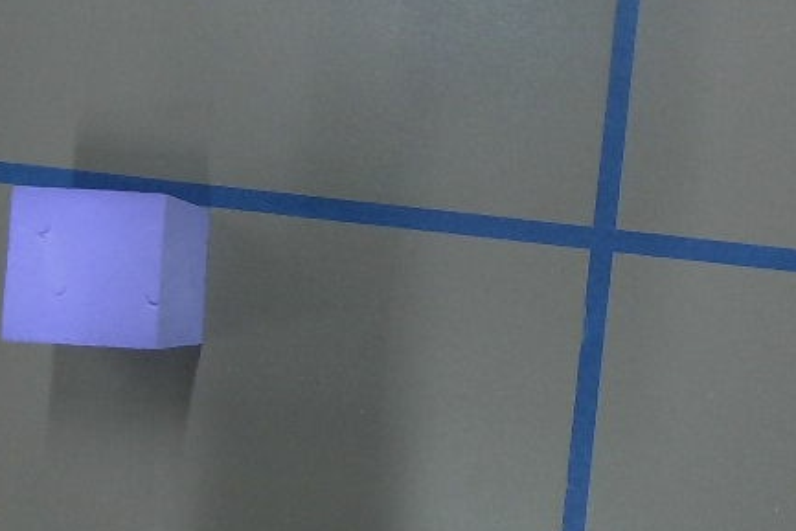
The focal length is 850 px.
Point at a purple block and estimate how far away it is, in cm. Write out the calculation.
Location: (107, 267)
Edge pixels: (7, 262), (204, 274)
Span in the image = √((204 - 7)² + (274 - 262)²) = 197 px
Physical span ≈ 7.9 cm
Depth = focal length · physical span / span in the image = 850 · 7.9 / 197 = 34.1 cm
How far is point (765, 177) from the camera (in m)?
0.382
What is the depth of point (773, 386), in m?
0.377
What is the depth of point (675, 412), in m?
0.377
